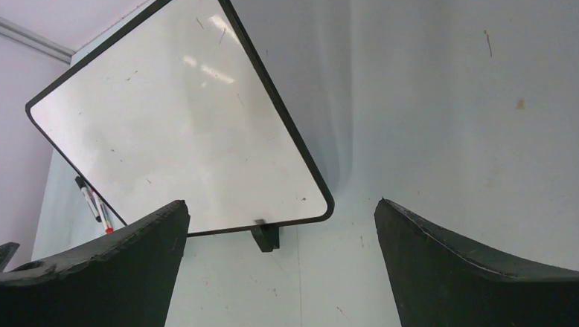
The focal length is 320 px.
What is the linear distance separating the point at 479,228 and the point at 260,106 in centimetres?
18.4

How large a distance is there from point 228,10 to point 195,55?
4.3 cm

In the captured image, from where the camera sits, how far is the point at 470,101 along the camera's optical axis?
25.8 centimetres

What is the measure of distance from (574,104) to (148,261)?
0.28 metres

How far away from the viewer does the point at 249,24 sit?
43.4cm

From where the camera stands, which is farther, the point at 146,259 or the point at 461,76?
the point at 461,76

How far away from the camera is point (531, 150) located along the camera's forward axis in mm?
228

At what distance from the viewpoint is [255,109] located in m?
0.24

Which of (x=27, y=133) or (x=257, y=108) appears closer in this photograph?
(x=257, y=108)

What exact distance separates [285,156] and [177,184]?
12.6 centimetres

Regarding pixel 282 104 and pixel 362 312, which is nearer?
pixel 282 104

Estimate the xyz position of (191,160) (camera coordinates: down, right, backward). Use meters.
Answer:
(-0.003, -0.090, -0.293)

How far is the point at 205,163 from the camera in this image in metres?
0.29

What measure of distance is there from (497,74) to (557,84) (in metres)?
0.04

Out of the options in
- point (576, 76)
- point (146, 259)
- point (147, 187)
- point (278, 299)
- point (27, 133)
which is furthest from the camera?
point (27, 133)

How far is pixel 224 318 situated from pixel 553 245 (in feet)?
0.99

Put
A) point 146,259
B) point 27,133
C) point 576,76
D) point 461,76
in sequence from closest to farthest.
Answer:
point 146,259
point 576,76
point 461,76
point 27,133

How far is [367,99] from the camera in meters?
0.31

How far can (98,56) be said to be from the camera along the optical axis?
25.7 centimetres

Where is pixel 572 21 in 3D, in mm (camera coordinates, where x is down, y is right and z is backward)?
(-102, 202, -233)

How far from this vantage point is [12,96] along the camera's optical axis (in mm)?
729

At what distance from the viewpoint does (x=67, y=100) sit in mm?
296

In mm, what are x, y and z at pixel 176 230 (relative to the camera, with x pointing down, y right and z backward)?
(27, -46, -129)
